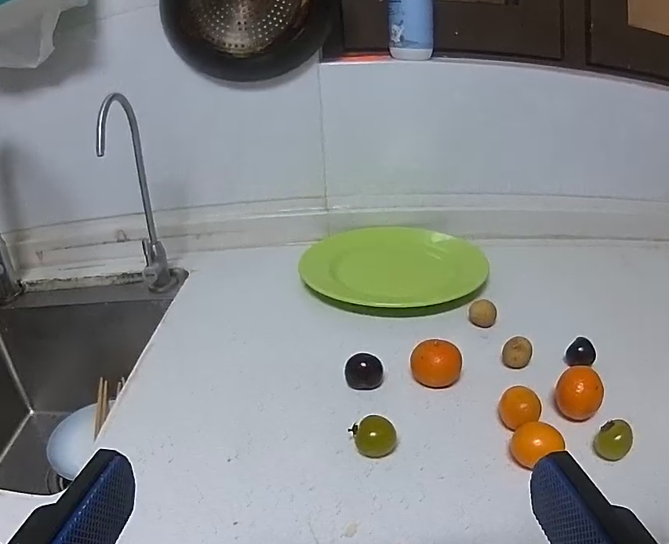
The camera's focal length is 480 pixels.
Please tell me whether the spot at pixel column 399, row 47 or the spot at pixel column 166, row 508 is farther from the camera.
a) the spot at pixel column 166, row 508
b) the spot at pixel column 399, row 47
Answer: b
From where this photo was taken, how far away is the spot at pixel column 254, row 326?
a) 472 mm
b) 1548 mm
c) 855 mm
d) 2805 mm
Answer: a
Depth reading at the spot at pixel column 22, row 420?
a) 623 mm
b) 1151 mm
c) 2126 mm
Answer: a
